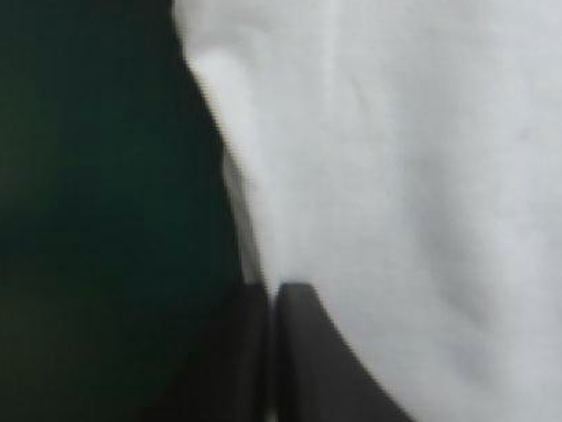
<question>What's the spatial distance between the point at (x=437, y=288) and the point at (x=553, y=265), in inches?</question>
<answer>0.8</answer>
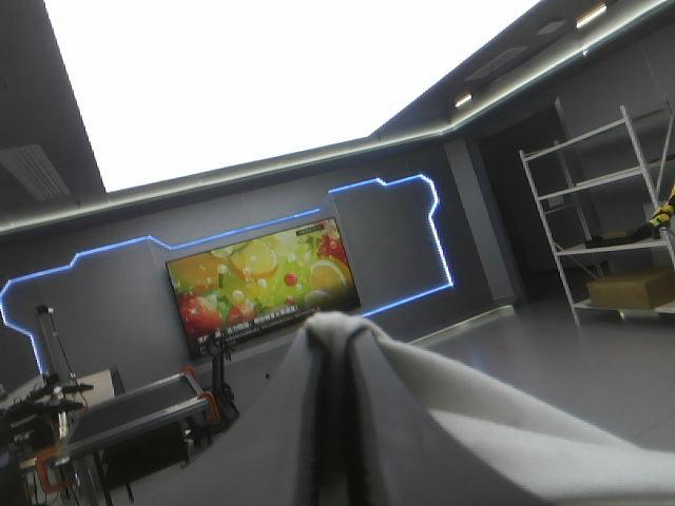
<question>What's the spatial distance between the point at (x=172, y=413) and the point at (x=431, y=219), in inches?</question>
<answer>139.7</answer>
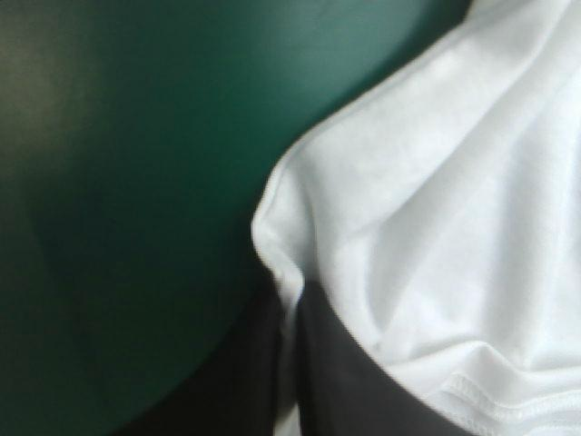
<question>What's the spatial distance between the point at (x=391, y=193) and the point at (x=141, y=159), in inches?</question>
<answer>2.3</answer>
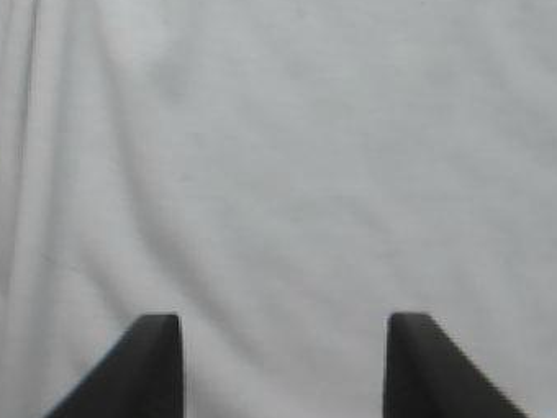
<question>What's the spatial distance between the point at (x=513, y=284) and the point at (x=402, y=4), in inches?</question>
<answer>3.9</answer>
